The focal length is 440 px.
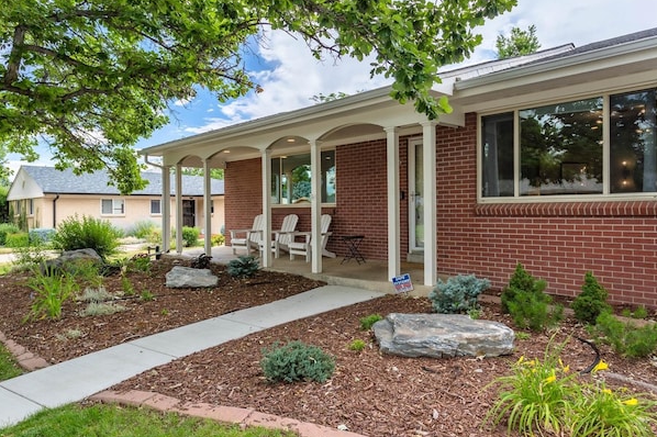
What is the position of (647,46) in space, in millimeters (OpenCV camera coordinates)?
(3005, -1618, 4113)

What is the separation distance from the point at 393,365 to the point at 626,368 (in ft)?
5.72

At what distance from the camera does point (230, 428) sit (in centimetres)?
265

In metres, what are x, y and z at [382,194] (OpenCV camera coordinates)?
(1.09, -0.47, 8.71)

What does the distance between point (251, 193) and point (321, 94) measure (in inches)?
546

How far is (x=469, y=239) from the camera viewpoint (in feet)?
20.8

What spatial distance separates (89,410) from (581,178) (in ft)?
18.4

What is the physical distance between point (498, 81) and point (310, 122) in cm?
321

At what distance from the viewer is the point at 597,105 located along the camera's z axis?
17.0 feet

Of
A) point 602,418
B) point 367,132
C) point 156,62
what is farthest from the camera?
point 367,132

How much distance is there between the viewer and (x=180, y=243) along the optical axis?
11.1 metres

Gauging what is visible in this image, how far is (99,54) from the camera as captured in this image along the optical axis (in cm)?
600

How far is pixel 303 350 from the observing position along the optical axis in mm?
3430

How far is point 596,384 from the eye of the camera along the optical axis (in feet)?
9.44

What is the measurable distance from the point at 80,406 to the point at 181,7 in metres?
4.66

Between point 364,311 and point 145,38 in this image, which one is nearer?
point 364,311

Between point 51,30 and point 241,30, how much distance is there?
7.79 ft

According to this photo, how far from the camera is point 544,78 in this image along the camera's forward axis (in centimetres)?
485

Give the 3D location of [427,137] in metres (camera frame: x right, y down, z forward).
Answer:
(1.32, -1.07, 5.81)

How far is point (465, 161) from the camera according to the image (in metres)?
6.33

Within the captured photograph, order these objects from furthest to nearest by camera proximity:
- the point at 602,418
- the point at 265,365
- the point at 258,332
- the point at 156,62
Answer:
the point at 156,62, the point at 258,332, the point at 265,365, the point at 602,418

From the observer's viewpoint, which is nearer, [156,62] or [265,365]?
[265,365]
